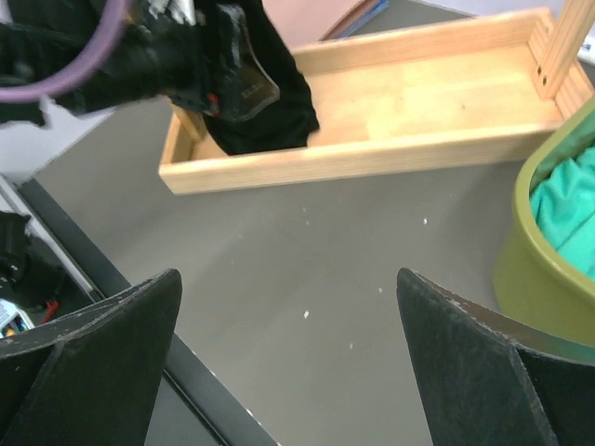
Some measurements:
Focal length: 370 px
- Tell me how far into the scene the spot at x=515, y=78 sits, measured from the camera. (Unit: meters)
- 0.535 m.
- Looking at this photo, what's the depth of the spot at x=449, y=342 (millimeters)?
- 100 mm.
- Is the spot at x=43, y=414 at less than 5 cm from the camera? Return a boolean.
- False
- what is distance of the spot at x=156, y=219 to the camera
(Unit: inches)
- 21.1 in.
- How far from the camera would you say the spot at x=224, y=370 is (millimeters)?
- 409 mm.
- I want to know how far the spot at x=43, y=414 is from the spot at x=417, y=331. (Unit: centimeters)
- 10.6 cm.
